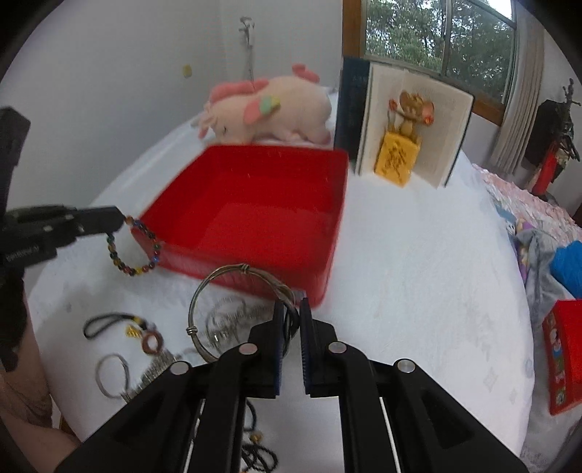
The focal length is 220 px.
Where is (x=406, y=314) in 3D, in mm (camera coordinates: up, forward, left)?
(-75, 219, -130)

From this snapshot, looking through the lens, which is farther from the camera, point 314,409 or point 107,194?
point 107,194

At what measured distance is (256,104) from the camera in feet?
1.24

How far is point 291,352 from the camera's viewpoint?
8.09 inches

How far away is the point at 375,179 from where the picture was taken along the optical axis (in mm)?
383

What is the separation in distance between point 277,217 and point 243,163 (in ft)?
0.46

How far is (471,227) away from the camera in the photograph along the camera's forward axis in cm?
29.7

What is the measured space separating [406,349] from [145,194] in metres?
0.53

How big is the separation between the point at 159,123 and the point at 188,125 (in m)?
0.71

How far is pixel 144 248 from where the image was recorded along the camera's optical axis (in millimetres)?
248

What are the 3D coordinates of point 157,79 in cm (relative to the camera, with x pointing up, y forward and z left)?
(103.0, 88.1, 81.2)

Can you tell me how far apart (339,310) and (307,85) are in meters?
0.44

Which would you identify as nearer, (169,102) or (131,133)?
(131,133)

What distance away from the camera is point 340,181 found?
0.33 m

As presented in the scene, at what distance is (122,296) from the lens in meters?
0.25

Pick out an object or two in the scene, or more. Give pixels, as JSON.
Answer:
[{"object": "silver bangle", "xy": [225, 283]}, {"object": "thin hoop", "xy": [108, 375]}, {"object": "black cord", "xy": [108, 322]}, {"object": "silver chain", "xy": [232, 316]}]

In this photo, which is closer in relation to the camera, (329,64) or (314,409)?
(314,409)

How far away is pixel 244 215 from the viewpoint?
13.04 inches
